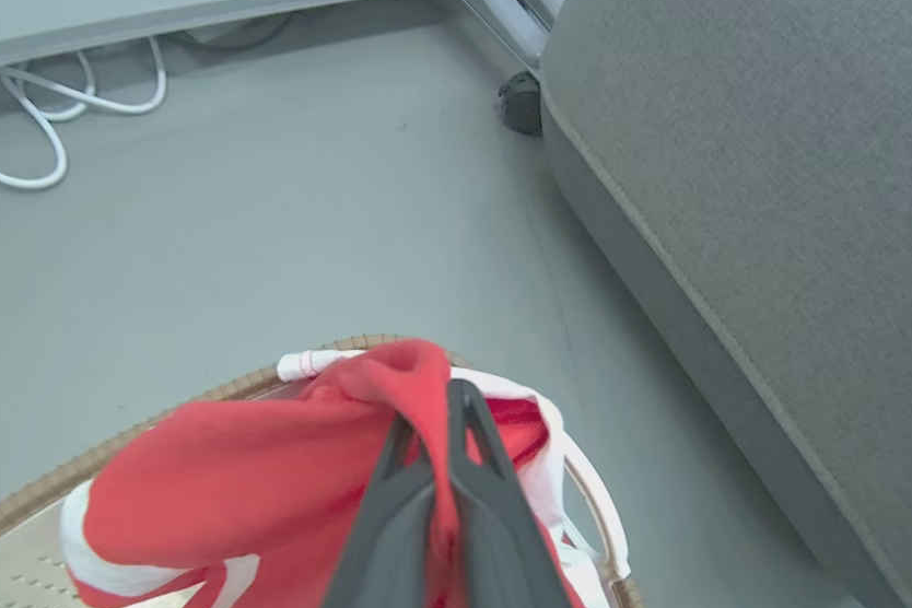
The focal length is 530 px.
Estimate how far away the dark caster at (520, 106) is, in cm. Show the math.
Real span ≈ 6.3 cm
Edges: (519, 72), (521, 133)
Apparent span = √((521 − 519)² + (133 − 72)²) = 61 px
Distance = focal length × real span ÷ apparent span = 530 × 6.3 ÷ 61 = 54.7 cm
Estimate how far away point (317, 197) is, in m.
0.498
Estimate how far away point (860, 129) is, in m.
0.256
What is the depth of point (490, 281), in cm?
49.9
